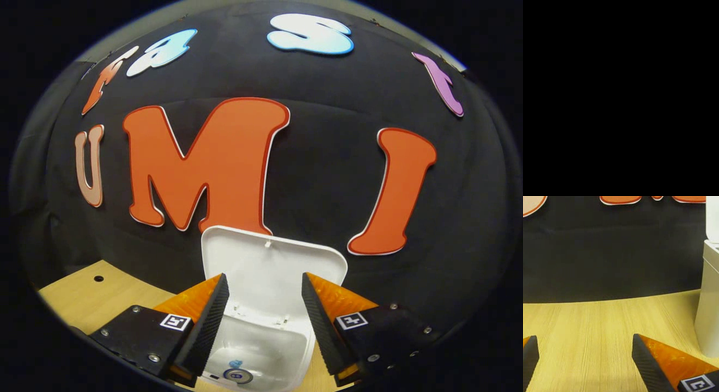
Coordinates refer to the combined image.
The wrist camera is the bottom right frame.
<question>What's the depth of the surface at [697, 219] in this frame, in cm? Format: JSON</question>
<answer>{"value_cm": 52.0}</answer>
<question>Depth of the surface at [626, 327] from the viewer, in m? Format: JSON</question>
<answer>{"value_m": 0.568}</answer>
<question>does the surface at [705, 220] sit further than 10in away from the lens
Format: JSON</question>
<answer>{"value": true}</answer>
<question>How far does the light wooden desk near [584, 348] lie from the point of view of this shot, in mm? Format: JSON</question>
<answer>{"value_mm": 495}</answer>
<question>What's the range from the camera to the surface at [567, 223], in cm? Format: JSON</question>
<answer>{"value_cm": 47.4}</answer>
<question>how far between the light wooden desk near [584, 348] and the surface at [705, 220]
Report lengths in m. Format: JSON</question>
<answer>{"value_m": 0.566}</answer>
